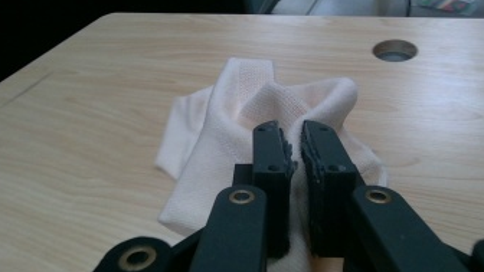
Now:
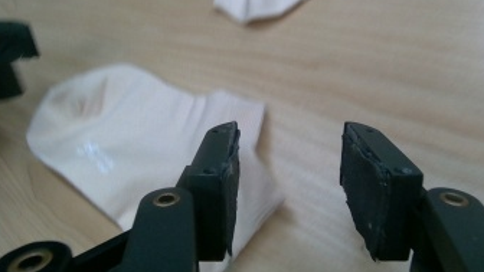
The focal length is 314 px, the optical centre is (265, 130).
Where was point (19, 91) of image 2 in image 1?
moved
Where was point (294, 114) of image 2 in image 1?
hidden
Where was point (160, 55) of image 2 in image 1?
[107, 208]
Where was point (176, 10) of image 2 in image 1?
[123, 163]
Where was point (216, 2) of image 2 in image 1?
[158, 161]
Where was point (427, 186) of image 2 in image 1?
on the gripper
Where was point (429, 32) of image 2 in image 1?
hidden
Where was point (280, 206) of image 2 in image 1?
out of view
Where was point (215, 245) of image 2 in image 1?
on the gripper
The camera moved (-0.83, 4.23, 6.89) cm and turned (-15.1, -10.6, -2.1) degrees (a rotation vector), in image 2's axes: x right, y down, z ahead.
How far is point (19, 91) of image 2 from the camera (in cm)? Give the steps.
In image 1: it moved, so can't triangulate
Estimated depth: about 16.9 cm
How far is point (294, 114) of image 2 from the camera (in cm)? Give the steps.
In image 1: hidden, so can't triangulate
Estimated depth: about 16.3 cm
